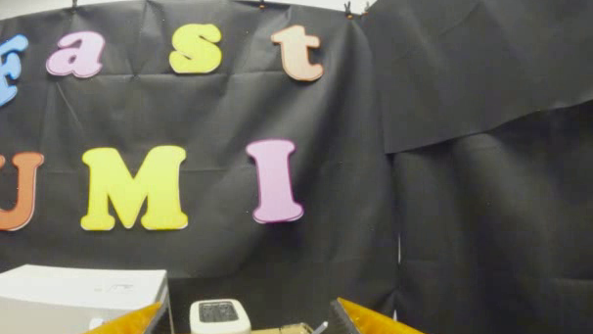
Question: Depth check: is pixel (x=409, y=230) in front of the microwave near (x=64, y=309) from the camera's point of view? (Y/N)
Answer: N

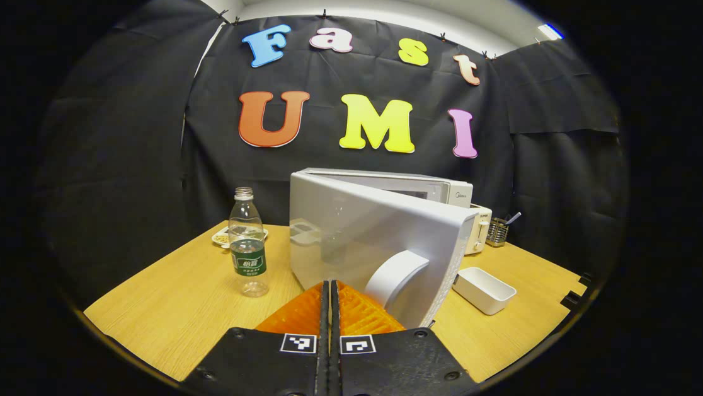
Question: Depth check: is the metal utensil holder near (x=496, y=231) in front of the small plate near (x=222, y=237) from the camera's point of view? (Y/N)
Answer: N

